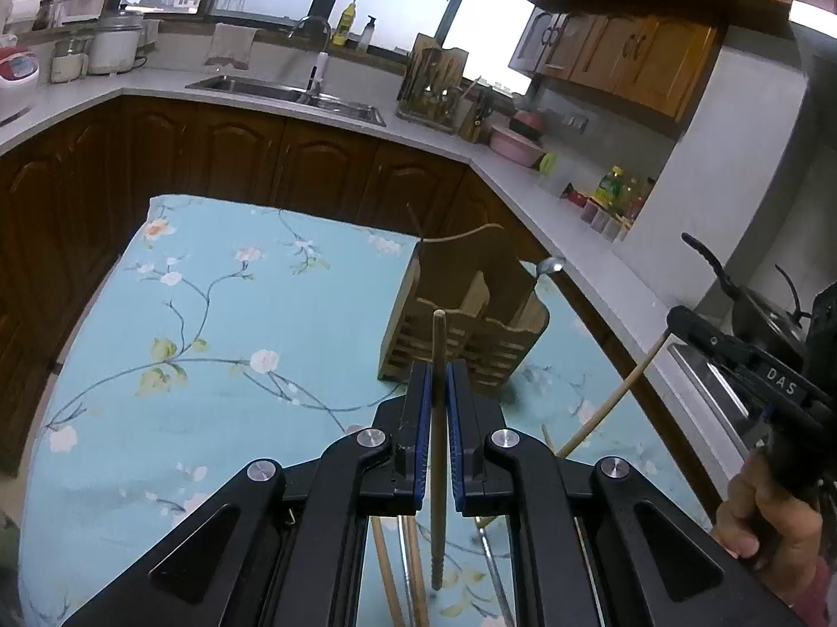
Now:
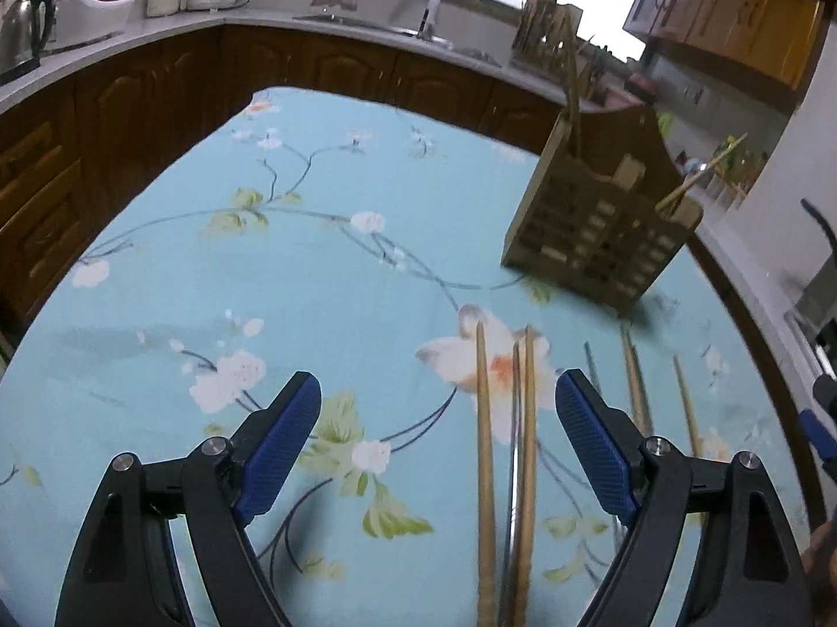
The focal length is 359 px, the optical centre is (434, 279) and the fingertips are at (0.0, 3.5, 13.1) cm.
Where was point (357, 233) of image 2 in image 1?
[257, 375]
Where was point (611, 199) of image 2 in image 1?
[460, 326]
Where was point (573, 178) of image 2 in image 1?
[425, 314]
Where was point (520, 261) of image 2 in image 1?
[393, 375]
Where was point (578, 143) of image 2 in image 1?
[426, 286]
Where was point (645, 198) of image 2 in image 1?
[490, 320]
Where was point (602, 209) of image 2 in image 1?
[454, 332]
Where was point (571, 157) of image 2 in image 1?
[421, 299]
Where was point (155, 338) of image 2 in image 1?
[133, 492]
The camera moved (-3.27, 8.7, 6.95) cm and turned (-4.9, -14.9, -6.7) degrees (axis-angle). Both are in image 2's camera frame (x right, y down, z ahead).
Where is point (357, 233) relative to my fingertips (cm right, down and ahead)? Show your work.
Match in image 1: (257, 375)
Lens distortion: too large to triangulate
Depth by eye: about 28.8 cm
Right of the camera: about -6.4 cm
Down from the camera: about -3.8 cm
From the fingertips = (right, down, depth) - fingertips = (-6.4, -3.8, 28.8) - (0.0, 3.5, 13.1) = (-6.4, -7.3, 15.7) cm
Between the fingers? no
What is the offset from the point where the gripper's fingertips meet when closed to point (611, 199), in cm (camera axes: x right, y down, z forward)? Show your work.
Match in image 1: (460, 326)
Lens distortion: too large to triangulate
Depth by eye: about 25.7 cm
Right of the camera: about 14.2 cm
Down from the camera: about -6.4 cm
From the fingertips = (right, down, depth) - fingertips = (14.2, -6.4, 25.7) - (0.0, 3.5, 13.1) = (14.2, -9.9, 12.6) cm
Between the fingers? no
